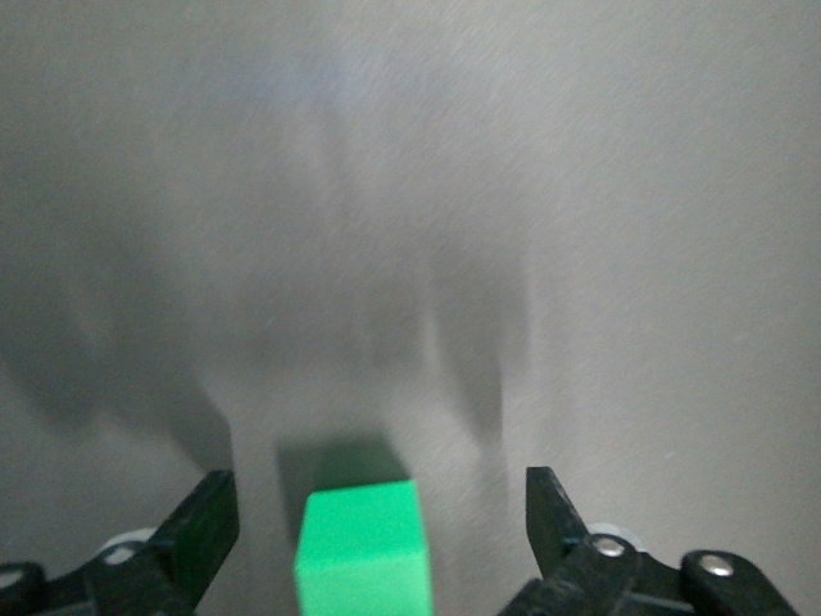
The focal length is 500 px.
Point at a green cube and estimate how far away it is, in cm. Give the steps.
Position in the image: (363, 561)
Edge pixels: (296, 557), (428, 547)
Span in pixels = √((428 - 296)² + (557 - 547)²) = 132 px
Actual span ≈ 3.6 cm
Depth = focal length × actual span / span in pixels = 500 × 3.6 / 132 = 13.6 cm
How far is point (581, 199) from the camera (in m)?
0.16
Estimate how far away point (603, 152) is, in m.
0.16
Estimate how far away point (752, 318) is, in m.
0.17
